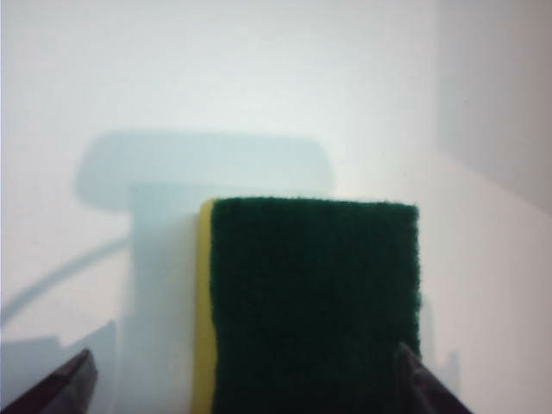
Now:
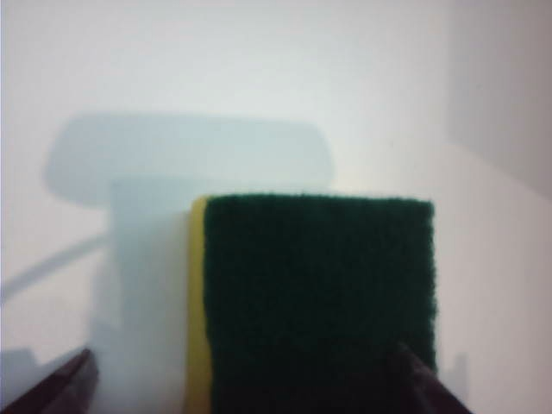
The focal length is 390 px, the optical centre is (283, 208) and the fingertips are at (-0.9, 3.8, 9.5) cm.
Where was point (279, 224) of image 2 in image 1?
[278, 223]
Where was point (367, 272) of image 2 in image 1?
[357, 268]
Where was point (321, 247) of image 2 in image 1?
[315, 244]
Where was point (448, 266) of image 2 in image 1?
[436, 266]
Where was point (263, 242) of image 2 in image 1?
[264, 239]
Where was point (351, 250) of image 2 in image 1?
[342, 248]
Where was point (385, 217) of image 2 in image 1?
[373, 219]
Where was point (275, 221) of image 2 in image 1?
[274, 220]
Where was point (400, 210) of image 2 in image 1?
[387, 212]
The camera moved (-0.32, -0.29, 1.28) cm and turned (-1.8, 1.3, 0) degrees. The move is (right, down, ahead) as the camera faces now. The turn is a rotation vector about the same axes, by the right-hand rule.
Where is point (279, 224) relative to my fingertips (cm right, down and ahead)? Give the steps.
Same point in image 1: (278, 223)
Lens distortion: small
With the camera's turn undone = (278, 223) rotated by (1.8, -1.3, 0) degrees = (269, 211)
Shift in y = 211 − 224 = -13 px
Pixels from centre = 211 − 208 = 3 px
Depth = (focal length × move down − pixels from centre × move ahead) / shift = (390 × (-0.29) − 3 × 1.28) / (-13) = (-113.1 − 3.84) / (-13) = -116.94 / (-13) = 9.0 cm
Right of the camera = (x − centre x) × depth / focal length = (279 − 283) × 9.0 / 390 = -0.1 cm
Down from the camera = (y − centre y) × depth / focal length = (224 − 208) × 9.0 / 390 = 0.4 cm
Offset = (right, down, depth) − fingertips = (-0.1, 0.4, 9.0) − (-0.9, 3.8, 9.5) = (0.8, -3.4, -0.5) cm
Between the fingers? no
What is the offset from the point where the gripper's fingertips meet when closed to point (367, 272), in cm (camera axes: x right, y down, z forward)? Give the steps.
Same point in image 1: (357, 268)
Lens distortion: small
With the camera's turn undone = (357, 268) rotated by (1.8, -1.3, 0) degrees = (348, 255)
Shift in x = 348 − 367 = -19 px
Pixels from centre = 348 − 283 = 65 px
Depth = (focal length × move right − pixels from centre × move ahead) / shift = (390 × (-0.32) − 65 × 1.28) / (-19) = (-124.8 − 83.2) / (-19) = -208 / (-19) = 10.9 cm
Right of the camera = (x − centre x) × depth / focal length = (367 − 283) × 10.9 / 390 = 2.3 cm
Down from the camera = (y − centre y) × depth / focal length = (272 − 208) × 10.9 / 390 = 1.8 cm
Offset = (right, down, depth) − fingertips = (2.3, 1.8, 10.9) − (-0.9, 3.8, 9.5) = (3.2, -2.0, 1.4) cm
Between the fingers? no
